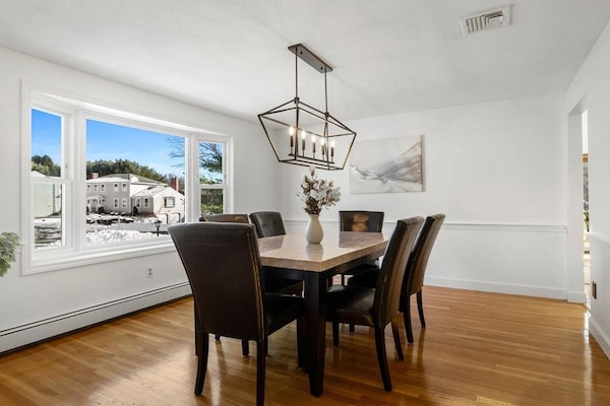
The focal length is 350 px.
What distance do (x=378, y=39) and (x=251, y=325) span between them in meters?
2.10

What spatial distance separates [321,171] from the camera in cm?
529

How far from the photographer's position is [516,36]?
2452mm

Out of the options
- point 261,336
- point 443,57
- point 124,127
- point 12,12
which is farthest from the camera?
point 124,127

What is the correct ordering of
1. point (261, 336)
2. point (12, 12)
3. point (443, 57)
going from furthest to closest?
point (443, 57) > point (12, 12) > point (261, 336)

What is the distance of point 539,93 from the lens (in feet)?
12.5

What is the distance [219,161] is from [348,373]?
11.2 ft

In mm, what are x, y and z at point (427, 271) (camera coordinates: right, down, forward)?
(1612, 902, 4527)

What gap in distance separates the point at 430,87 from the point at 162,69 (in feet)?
8.56

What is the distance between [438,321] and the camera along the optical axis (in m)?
3.12

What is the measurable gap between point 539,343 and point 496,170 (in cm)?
217

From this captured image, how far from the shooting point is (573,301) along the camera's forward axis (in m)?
3.62

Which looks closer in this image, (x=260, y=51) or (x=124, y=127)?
(x=260, y=51)

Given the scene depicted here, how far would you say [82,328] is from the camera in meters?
3.06

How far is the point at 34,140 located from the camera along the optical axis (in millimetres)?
3006

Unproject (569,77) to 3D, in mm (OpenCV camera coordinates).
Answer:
(2536, -1202, 3284)

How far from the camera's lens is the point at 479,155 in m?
4.20

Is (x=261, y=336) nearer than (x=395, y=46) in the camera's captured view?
Yes

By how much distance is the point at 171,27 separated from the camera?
7.62 ft

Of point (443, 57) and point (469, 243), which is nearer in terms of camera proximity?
point (443, 57)

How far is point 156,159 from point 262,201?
1732 millimetres

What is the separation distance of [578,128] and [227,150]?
417 cm

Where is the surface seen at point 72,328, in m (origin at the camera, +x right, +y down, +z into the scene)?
(-1.99, 1.08, 2.99)
